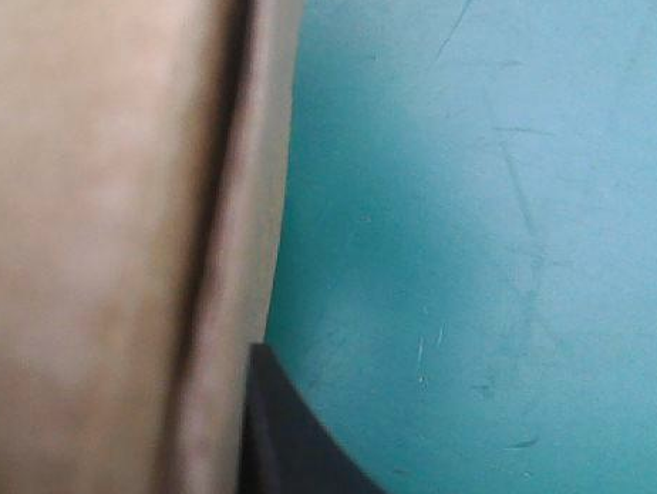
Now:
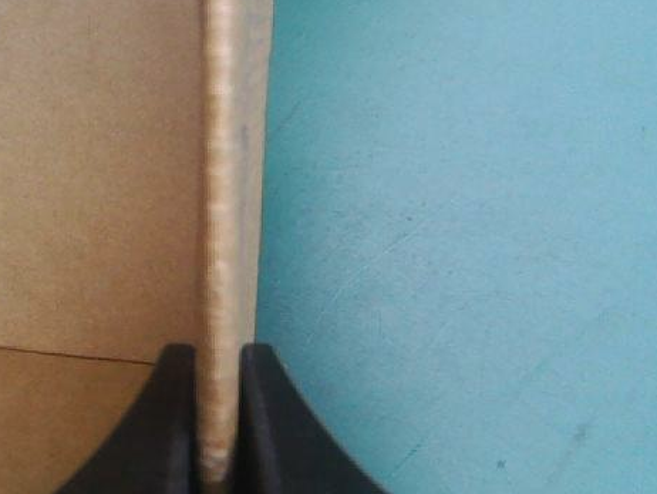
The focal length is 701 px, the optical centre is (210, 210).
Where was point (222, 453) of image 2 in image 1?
moved
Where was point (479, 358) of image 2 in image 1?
out of view
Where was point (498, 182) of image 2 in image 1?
out of view
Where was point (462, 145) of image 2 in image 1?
out of view
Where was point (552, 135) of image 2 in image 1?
out of view
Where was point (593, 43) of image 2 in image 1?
out of view
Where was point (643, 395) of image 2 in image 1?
out of view
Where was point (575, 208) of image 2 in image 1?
out of view
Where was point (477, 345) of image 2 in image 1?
out of view
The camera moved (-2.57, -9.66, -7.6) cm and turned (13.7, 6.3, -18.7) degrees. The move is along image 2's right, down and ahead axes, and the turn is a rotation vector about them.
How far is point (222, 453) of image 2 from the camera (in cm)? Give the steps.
Match in image 1: it moved, so can't triangulate
Estimated depth ≈ 9.8 cm
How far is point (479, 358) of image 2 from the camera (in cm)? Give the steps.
Match in image 1: out of view, so can't triangulate
Estimated depth ≈ 32.7 cm
